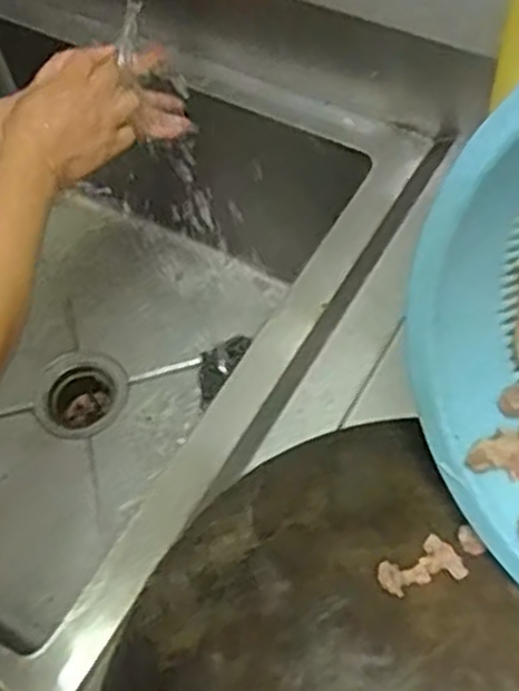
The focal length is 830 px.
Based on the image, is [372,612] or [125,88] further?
[125,88]

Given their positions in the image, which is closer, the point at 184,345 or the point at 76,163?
the point at 76,163

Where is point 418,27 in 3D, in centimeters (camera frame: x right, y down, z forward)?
(13.3, -26.7, 67.8)

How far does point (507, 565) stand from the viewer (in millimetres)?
494

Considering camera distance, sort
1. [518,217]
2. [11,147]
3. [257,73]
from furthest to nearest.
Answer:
[257,73] → [11,147] → [518,217]

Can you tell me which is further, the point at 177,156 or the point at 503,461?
the point at 177,156

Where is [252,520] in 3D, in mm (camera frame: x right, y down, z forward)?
(-5, 110, 534)

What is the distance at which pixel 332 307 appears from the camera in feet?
2.17

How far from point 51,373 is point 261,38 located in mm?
474

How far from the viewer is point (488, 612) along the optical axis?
502 millimetres

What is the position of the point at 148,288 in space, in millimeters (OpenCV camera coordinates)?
(-137, -70, 1022)

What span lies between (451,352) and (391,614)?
0.16 m

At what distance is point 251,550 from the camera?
1.729 ft

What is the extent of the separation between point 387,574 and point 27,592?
20.33 inches

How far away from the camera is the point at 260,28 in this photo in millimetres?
747

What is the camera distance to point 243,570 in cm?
52.1

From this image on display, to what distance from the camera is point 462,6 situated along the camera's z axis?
25.75 inches

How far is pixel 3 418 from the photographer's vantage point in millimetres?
960

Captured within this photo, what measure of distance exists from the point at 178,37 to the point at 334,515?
0.50 metres

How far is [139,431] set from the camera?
95.4cm

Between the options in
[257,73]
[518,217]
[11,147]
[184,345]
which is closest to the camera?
[518,217]

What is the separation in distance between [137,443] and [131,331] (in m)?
0.15

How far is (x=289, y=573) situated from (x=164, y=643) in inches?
3.30
